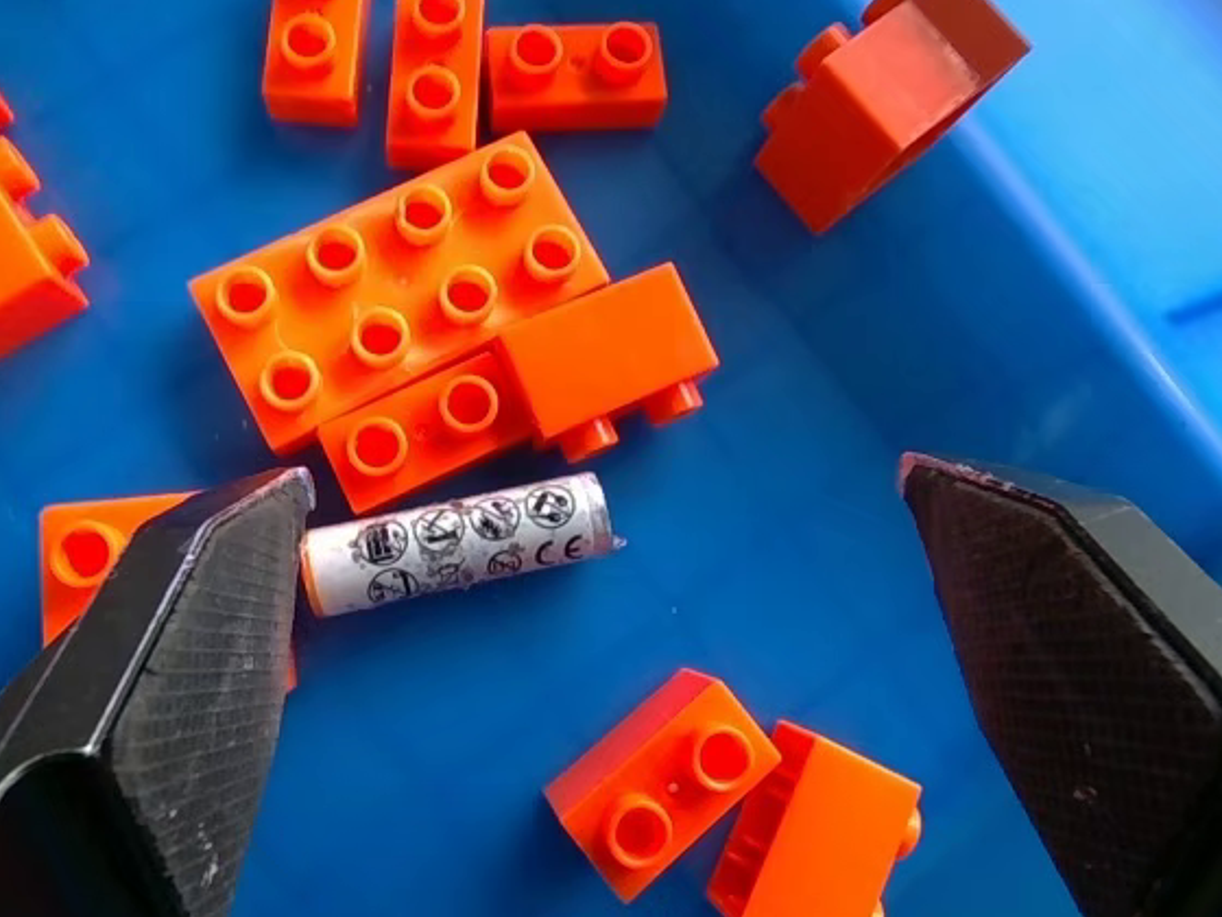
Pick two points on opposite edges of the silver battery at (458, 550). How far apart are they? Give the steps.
True size ≈ 1.3 cm
Edges: (449, 503), (466, 589)
Size in the image = √((466 − 449)² + (589 − 503)²) = 88 px
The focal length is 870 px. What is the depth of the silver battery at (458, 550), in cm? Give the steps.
Distance from the camera = focal length × true size ÷ size in the image = 870 × 1.3 ÷ 88 = 12.9 cm
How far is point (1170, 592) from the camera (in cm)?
6.4
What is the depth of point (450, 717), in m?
0.14
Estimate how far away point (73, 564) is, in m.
0.12
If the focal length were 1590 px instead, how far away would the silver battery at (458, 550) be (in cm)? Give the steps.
Distance from the camera = focal length × true size ÷ size in the image = 1590 × 1.3 ÷ 88 = 23.5 cm
